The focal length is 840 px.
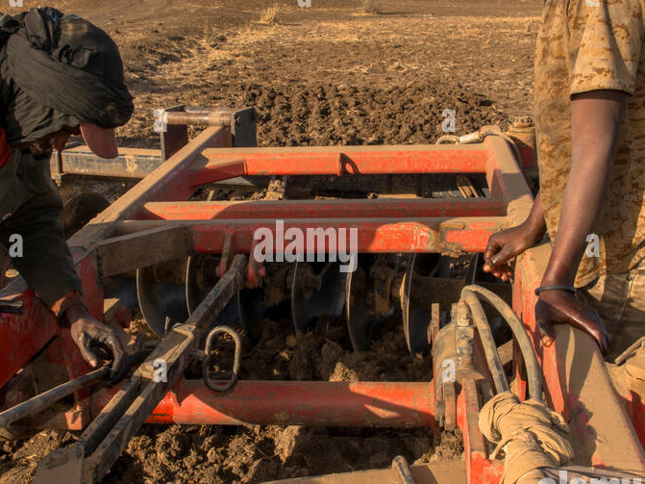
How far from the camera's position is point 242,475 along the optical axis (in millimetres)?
3256

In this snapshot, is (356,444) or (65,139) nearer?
(65,139)

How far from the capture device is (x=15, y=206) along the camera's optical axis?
2796 mm

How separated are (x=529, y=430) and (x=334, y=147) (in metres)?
3.03

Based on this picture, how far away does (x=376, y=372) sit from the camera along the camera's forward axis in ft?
13.0

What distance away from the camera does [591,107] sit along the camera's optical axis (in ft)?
6.72

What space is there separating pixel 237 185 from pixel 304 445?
104 inches

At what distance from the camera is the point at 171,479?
10.5 ft

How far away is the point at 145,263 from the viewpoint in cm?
320

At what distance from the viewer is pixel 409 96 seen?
37.8 feet

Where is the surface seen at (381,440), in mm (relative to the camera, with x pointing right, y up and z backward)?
(250, -844, -3529)

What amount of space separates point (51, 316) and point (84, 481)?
1.07 m

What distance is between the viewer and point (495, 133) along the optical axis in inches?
191

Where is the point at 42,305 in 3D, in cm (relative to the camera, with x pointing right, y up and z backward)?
(-91, -21, -271)

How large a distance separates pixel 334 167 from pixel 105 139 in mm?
2129

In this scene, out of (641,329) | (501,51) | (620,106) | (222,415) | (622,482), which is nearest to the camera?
(622,482)

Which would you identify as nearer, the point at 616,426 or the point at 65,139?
the point at 616,426

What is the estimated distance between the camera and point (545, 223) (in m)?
2.70

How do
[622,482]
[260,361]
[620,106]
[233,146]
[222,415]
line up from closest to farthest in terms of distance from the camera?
1. [622,482]
2. [620,106]
3. [222,415]
4. [260,361]
5. [233,146]

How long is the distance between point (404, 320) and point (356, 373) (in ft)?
1.20

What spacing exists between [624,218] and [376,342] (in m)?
2.05

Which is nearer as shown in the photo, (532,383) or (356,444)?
(532,383)

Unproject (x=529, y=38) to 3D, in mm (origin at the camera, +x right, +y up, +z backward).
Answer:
(5011, 4930, -20760)
